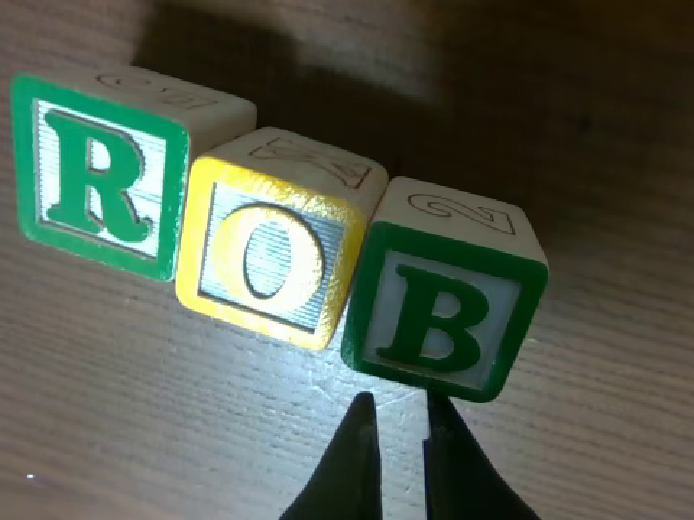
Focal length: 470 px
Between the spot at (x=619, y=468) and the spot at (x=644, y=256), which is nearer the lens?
the spot at (x=644, y=256)
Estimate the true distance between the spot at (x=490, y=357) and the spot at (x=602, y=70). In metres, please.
0.059 m
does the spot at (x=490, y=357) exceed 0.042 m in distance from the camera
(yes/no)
yes
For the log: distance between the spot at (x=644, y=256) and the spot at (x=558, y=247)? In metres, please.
0.019 m
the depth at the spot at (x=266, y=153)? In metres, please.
0.085 m
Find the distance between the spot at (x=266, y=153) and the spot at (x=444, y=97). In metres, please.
0.038 m
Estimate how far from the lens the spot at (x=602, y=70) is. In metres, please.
0.086 m
